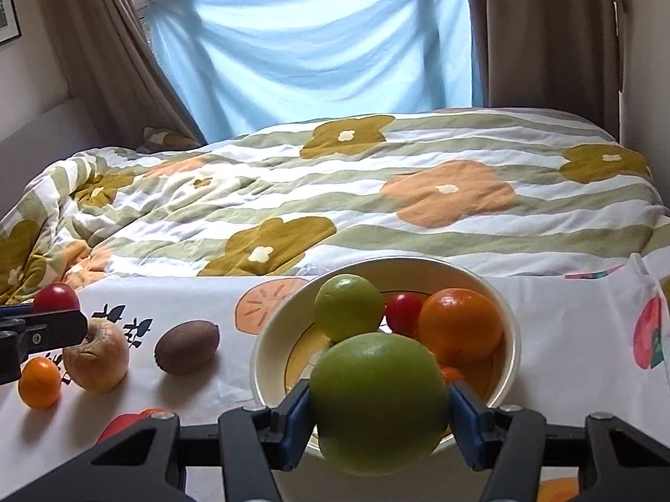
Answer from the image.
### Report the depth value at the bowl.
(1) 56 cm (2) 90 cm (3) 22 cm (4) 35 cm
(4) 35 cm

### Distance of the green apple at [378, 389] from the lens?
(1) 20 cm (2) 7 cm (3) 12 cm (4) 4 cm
(3) 12 cm

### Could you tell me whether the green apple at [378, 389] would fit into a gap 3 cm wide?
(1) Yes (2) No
(2) No

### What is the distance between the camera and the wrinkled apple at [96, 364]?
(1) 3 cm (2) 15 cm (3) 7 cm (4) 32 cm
(4) 32 cm

